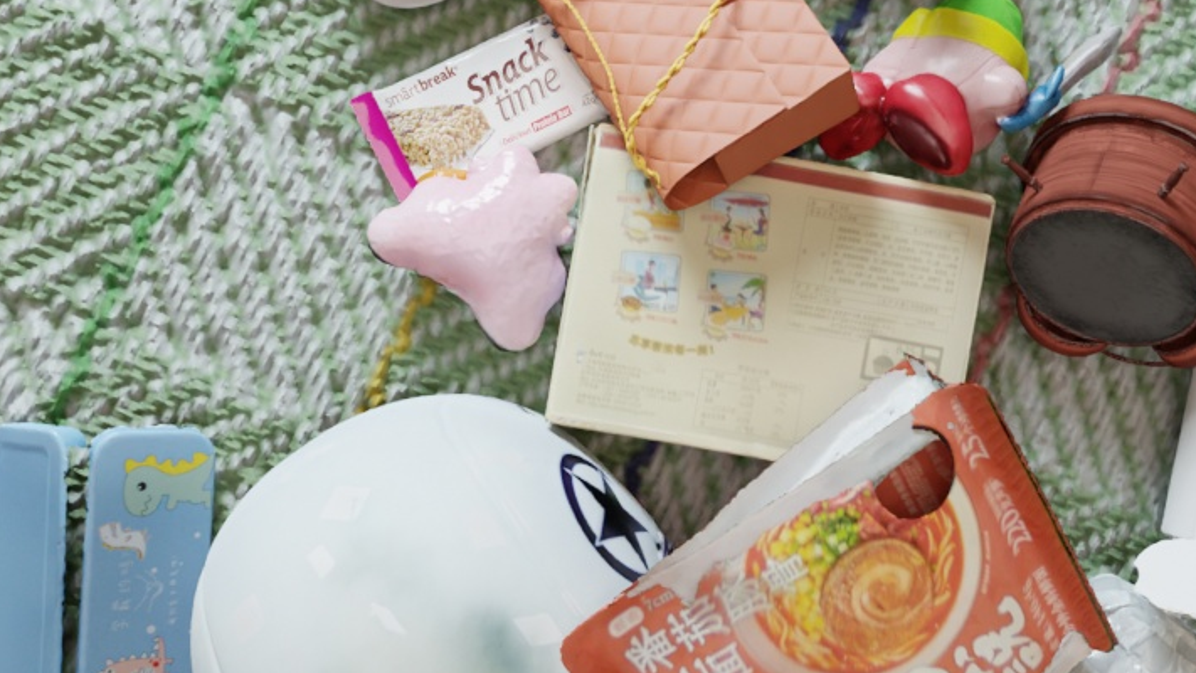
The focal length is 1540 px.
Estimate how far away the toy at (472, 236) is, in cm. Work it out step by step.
Edges: (374, 217), (538, 339)
Real size ≈ 10.4 cm
Size in pixels = √((538 − 374)² + (339 − 217)²) = 204 px
Distance = focal length × real size ÷ size in pixels = 1540 × 10.4 ÷ 204 = 78.5 cm
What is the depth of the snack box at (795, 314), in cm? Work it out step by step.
Edges: (569, 275), (973, 340)
Real size ≈ 21.1 cm
Size in pixels = √((973 − 569)² + (340 − 275)²) = 409 px
Distance = focal length × real size ÷ size in pixels = 1540 × 21.1 ÷ 409 = 79.4 cm
